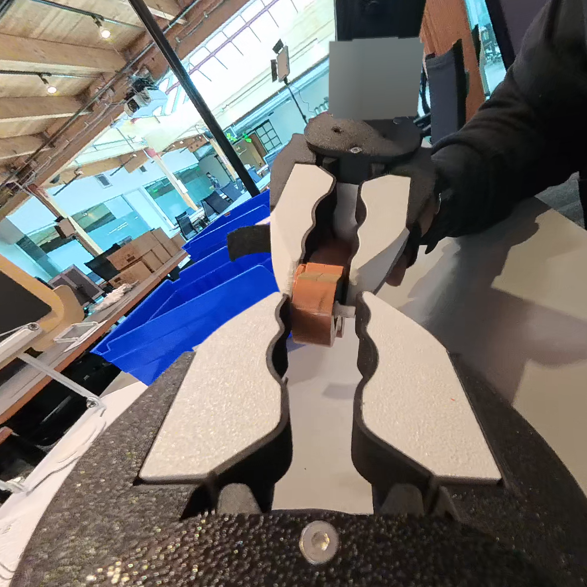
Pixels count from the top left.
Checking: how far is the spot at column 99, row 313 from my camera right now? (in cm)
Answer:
About 236.3 centimeters.
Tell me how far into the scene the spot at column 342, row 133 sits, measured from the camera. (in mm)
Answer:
About 206 millimeters.
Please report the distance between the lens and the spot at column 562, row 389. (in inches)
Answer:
About 6.6 inches.
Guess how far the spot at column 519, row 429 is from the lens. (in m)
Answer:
About 0.064 meters.
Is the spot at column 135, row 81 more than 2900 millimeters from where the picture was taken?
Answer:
Yes.
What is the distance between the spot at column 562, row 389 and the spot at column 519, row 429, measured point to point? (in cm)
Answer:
About 15.2 centimeters.
